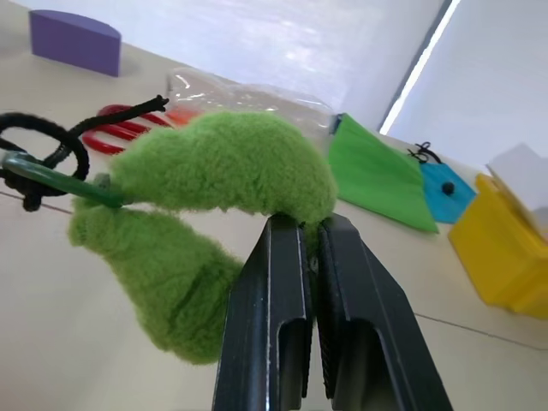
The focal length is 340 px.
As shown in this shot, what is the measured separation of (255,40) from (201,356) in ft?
2.32

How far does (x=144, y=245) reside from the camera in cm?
8.2

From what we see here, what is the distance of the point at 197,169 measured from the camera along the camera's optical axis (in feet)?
0.27

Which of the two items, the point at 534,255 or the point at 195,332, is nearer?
the point at 195,332

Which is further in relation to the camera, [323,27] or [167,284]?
[323,27]

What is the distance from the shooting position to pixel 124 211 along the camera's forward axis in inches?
3.24

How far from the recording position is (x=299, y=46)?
698 mm

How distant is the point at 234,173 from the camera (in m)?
0.09

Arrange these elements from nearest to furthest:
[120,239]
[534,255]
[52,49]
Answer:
[120,239]
[534,255]
[52,49]

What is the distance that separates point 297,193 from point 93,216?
0.05 m

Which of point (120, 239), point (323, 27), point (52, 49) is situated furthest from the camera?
point (323, 27)

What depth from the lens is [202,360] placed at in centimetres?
8.4

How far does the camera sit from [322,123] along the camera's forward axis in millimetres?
512

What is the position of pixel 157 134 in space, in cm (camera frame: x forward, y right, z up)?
(8.4, -2.8, 1.7)

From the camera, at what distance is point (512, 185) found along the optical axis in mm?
297

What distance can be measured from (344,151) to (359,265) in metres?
0.40

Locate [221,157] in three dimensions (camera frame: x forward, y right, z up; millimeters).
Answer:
(84, -12, 11)

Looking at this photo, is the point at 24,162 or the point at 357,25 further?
the point at 357,25

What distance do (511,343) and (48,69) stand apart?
56.5 cm

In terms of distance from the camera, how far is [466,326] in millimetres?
279

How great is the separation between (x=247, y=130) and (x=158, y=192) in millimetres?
27

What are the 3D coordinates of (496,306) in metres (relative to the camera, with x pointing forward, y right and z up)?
(0.316, 0.212, -0.096)
